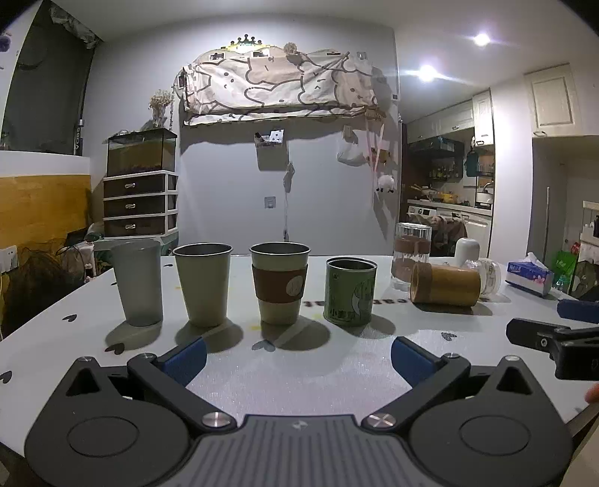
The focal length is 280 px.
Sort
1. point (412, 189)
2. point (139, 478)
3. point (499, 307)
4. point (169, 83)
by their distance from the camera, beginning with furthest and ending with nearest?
point (412, 189)
point (169, 83)
point (499, 307)
point (139, 478)

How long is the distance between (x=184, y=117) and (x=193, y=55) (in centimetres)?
37.7

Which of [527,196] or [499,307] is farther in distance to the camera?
[527,196]

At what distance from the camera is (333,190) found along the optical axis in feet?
4.327

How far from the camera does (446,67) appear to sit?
1404 millimetres

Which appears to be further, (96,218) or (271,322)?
(96,218)

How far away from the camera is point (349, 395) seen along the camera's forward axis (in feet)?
0.793

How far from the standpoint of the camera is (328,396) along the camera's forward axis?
0.241 meters

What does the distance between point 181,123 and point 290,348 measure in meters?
1.292

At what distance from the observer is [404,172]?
3312mm

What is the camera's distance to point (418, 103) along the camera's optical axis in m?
2.282

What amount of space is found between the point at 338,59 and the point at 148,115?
39.76 inches

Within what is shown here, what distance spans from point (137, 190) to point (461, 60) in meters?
2.112

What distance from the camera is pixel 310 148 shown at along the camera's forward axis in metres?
1.246

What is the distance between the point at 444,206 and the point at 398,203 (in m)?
1.583

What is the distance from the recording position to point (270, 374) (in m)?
0.272

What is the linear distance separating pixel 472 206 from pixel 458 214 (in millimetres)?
510

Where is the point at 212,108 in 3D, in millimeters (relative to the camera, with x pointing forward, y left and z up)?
(1108, 404, 777)

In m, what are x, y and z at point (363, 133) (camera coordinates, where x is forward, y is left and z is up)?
(1.236, -0.322, 0.690)

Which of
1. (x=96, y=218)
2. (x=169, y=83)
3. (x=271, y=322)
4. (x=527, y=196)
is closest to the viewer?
(x=271, y=322)

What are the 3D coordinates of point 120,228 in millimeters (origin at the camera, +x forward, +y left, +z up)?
(1050, 789, 201)

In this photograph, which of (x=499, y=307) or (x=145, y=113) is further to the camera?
(x=145, y=113)

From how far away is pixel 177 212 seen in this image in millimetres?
1250
